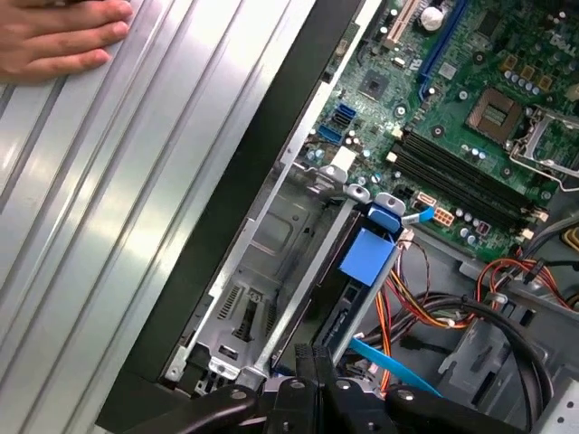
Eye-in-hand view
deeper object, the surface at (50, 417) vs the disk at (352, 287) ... surface at (50, 417)
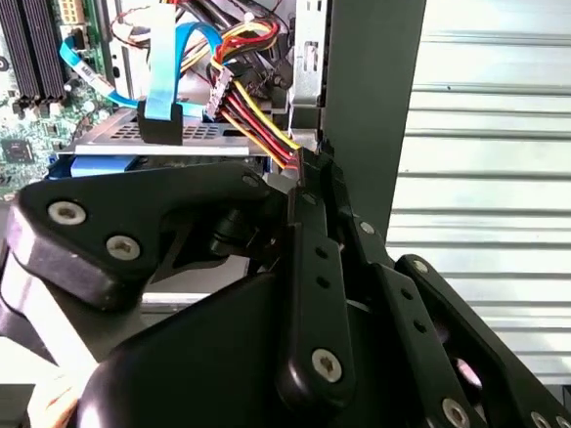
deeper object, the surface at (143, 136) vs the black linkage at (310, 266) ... surface at (143, 136)
